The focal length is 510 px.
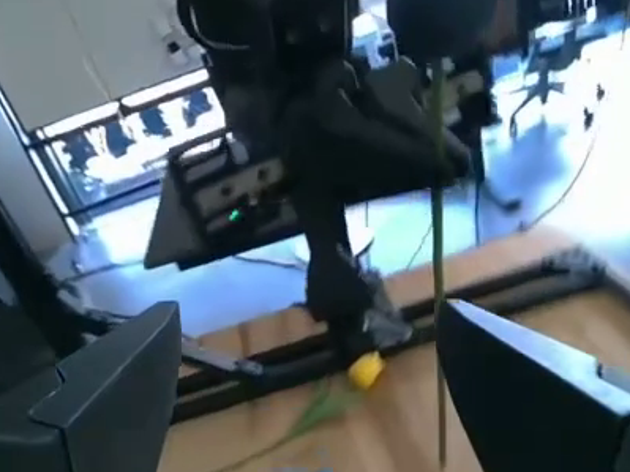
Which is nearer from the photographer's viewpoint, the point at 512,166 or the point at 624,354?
the point at 624,354

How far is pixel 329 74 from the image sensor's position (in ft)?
0.85

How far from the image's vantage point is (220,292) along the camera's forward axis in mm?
2551

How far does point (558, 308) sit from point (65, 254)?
328.5 centimetres

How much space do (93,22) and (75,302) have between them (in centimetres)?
271.8

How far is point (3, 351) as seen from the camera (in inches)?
58.29

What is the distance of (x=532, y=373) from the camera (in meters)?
0.08

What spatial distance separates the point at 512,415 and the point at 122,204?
3.60 meters

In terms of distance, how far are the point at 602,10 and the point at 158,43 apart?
7.322ft

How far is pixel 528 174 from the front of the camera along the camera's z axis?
2.84 metres

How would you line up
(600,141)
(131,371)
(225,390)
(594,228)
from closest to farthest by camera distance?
1. (131,371)
2. (225,390)
3. (594,228)
4. (600,141)

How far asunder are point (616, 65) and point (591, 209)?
1431 mm

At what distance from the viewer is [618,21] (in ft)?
7.46

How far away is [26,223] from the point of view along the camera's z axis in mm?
3202

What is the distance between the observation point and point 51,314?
0.61 metres

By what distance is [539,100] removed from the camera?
3404 mm

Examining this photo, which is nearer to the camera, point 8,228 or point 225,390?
point 8,228

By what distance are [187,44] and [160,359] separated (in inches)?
126.04

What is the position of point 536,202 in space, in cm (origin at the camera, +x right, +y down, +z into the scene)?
(106.8, -16.2, 260.3)

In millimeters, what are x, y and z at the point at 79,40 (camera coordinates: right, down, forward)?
(-1362, -1134, 2836)

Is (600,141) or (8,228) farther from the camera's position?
(600,141)

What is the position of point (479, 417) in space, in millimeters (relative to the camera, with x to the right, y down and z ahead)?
(28, 32, 92)

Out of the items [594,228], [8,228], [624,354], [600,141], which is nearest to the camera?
[8,228]
